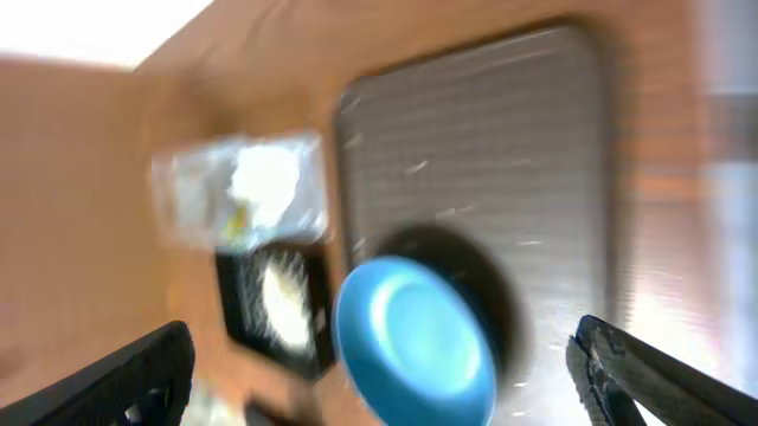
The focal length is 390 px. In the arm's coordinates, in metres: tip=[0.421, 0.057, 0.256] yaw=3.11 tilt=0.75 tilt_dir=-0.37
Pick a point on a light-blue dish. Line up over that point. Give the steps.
Light-blue dish: at (409, 335)
Spot straight below the gripper: (606, 207)
Offset right in the image ≈ -0.184 m
Offset up in the image ≈ -0.178 m
Image right, in the arm's axes = (cos(yaw), sin(yaw)) = (cos(3.11), sin(3.11)) = (-1.000, 0.032)
Image up, in the arm's axes = (-sin(yaw), cos(yaw)) = (-0.032, -1.000)
Move = offset right × image right + offset up × image up = -0.184 × (-1.000, 0.032) + (-0.178) × (-0.032, -1.000) = (0.190, 0.172) m
New position = tip + move = (0.421, 0.057) + (0.190, 0.172) = (0.611, 0.229) m
Length of the move = √(0.190² + 0.172²) = 0.256 m
Lined up before the move (within 0.02 m)? 0.256 ≥ 0.02, so no
